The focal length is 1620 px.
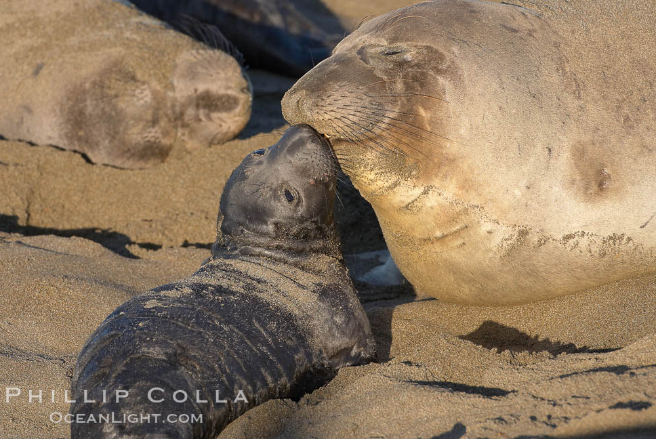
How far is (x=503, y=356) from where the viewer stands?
5546mm

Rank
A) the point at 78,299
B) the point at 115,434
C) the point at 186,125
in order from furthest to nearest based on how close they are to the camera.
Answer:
the point at 186,125
the point at 78,299
the point at 115,434

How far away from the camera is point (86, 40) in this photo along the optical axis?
34.2ft

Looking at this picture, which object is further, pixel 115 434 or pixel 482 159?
pixel 482 159

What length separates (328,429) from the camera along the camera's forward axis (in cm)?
481

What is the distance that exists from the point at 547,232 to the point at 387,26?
1.03 m

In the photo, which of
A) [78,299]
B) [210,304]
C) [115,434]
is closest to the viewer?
[115,434]

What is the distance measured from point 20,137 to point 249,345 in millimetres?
5040

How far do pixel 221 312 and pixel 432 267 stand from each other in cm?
132

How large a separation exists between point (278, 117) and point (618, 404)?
8.07m

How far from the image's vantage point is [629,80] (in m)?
6.26

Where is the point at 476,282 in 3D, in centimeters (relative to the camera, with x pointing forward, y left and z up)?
(647, -59, -25)

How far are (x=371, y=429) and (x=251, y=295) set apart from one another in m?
1.36

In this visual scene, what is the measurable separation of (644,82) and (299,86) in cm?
134

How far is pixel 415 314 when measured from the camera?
6.99m

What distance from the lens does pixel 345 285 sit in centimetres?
651

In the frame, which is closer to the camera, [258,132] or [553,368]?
[553,368]

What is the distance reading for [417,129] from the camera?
5.94m

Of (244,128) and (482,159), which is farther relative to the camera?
(244,128)

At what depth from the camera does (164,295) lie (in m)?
5.71

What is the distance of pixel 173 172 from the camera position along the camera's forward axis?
33.1 ft

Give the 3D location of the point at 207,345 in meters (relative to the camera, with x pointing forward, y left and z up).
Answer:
(5.30, 0.40, -0.41)

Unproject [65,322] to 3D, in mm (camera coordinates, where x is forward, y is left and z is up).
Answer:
(6664, 1078, -422)
